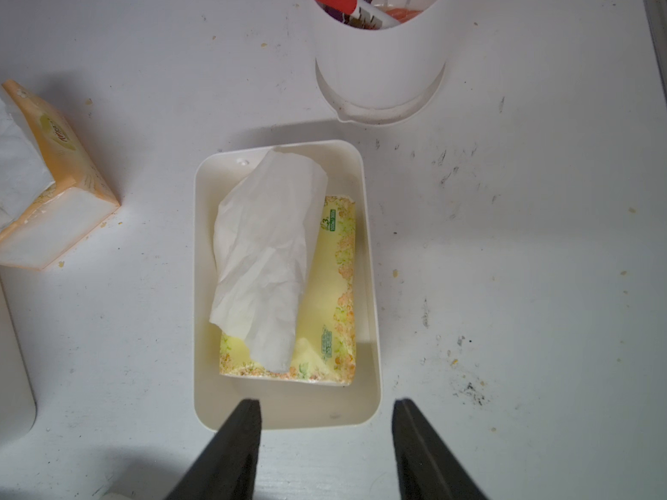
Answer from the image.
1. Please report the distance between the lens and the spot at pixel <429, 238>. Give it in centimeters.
25.7
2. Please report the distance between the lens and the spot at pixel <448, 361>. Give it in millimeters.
241
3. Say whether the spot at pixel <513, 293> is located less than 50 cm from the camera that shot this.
Yes.
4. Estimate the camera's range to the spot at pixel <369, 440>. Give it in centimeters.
23.3
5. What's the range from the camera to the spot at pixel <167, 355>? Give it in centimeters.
24.9
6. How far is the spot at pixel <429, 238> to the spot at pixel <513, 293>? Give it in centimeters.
8.0
